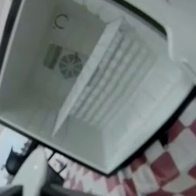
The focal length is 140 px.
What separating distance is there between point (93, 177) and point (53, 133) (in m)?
0.30

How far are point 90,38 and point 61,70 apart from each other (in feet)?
0.48

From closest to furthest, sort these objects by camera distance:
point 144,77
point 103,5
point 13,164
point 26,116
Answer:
point 103,5, point 26,116, point 144,77, point 13,164

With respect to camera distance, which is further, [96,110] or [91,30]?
[96,110]

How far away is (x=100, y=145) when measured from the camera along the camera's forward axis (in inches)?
20.62

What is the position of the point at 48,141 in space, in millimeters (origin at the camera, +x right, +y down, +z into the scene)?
(-134, 126, 376)

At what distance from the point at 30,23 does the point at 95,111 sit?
392mm

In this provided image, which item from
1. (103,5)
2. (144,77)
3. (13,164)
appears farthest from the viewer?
(13,164)

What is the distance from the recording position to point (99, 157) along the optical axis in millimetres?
467

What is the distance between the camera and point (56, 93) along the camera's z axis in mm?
538

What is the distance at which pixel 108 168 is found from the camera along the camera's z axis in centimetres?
43.8

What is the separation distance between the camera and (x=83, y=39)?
0.48 m

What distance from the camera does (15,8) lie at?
23.8 cm

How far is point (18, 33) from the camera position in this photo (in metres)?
0.27

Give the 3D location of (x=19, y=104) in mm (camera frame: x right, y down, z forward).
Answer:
(-257, 17, 419)

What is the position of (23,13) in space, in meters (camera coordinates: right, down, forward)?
(-0.137, -0.189, 0.254)

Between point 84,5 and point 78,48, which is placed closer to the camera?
point 84,5

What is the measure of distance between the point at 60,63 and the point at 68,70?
3.5cm

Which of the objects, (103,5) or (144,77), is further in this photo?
(144,77)

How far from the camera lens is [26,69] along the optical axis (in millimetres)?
439

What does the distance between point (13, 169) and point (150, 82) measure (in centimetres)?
122.2

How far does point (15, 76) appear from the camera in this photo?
369 millimetres

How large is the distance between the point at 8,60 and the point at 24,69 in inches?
5.34
